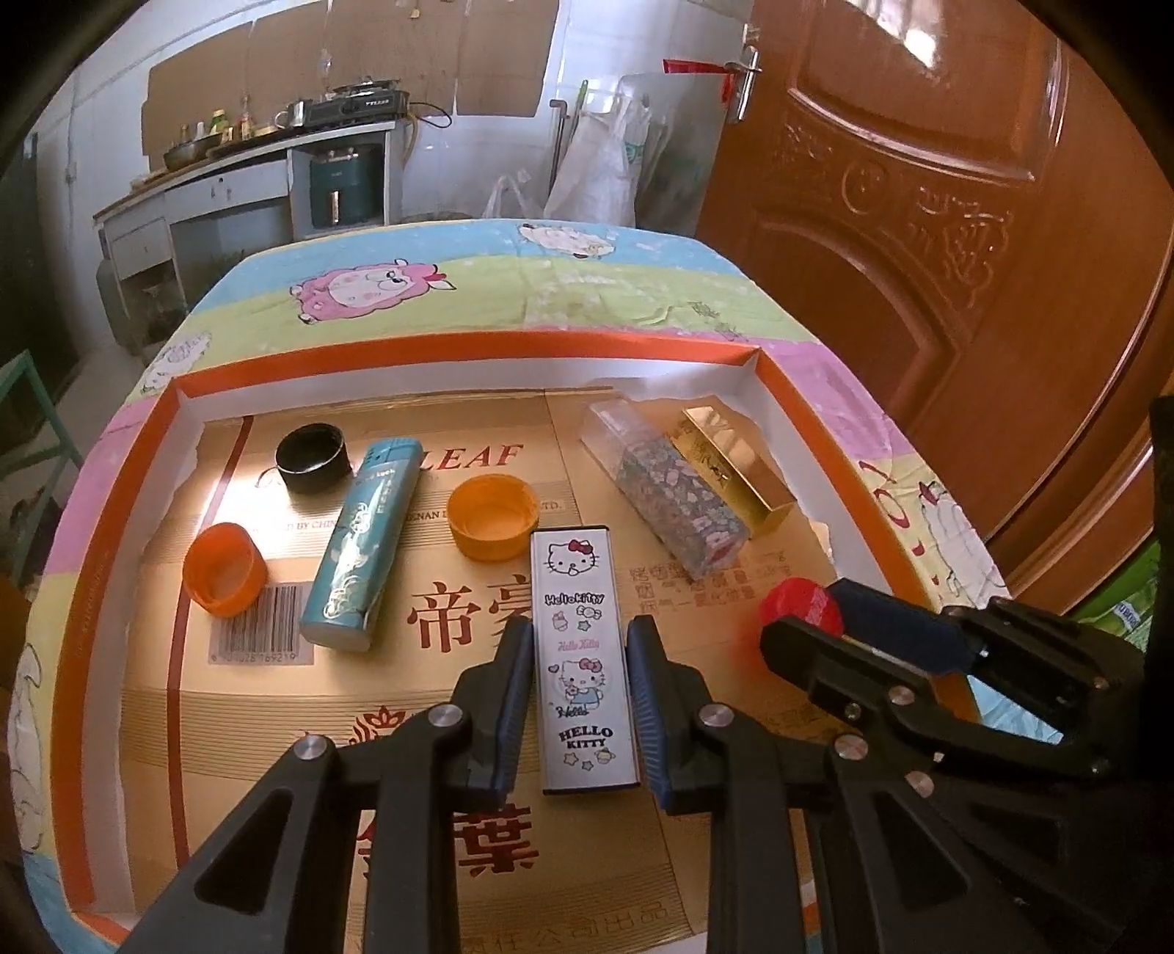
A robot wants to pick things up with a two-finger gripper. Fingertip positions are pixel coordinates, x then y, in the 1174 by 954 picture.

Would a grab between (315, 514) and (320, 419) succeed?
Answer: Yes

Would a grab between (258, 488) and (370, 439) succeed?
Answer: Yes

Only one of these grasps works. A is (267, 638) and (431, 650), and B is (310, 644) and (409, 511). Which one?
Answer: A

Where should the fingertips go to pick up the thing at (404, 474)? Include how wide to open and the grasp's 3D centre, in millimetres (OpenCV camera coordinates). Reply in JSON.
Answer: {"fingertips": [[315, 564], [414, 575]], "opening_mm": 36, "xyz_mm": [-70, 18, 131]}

